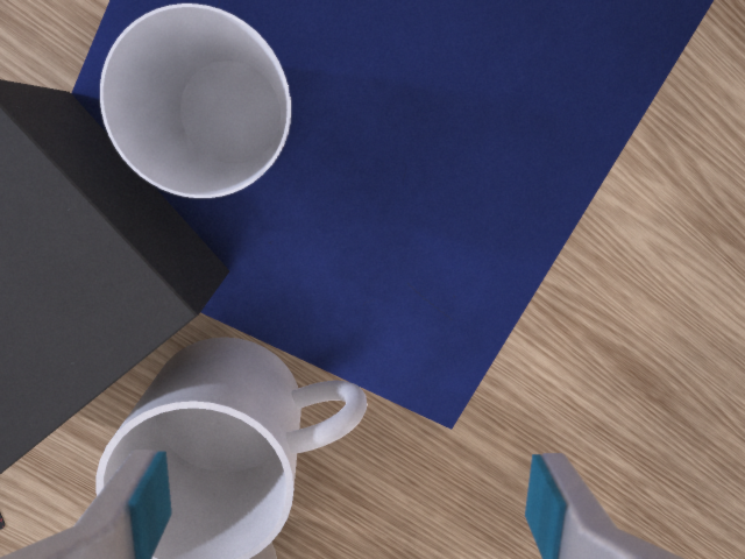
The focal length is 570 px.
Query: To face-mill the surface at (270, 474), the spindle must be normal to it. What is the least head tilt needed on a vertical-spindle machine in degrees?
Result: approximately 90 deg
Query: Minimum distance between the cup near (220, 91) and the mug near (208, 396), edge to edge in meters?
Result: approximately 0.082m
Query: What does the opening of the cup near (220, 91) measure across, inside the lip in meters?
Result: approximately 0.063m
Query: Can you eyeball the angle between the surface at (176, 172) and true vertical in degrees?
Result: approximately 5 deg
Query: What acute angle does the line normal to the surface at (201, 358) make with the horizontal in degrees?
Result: approximately 0 deg
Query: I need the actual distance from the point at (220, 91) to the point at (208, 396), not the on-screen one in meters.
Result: approximately 0.141m
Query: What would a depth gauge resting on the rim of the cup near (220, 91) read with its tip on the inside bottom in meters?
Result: approximately 0.074m
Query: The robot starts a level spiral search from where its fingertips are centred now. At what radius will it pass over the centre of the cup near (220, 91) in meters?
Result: approximately 0.103m
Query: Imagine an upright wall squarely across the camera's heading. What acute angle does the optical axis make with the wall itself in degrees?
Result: approximately 15 deg
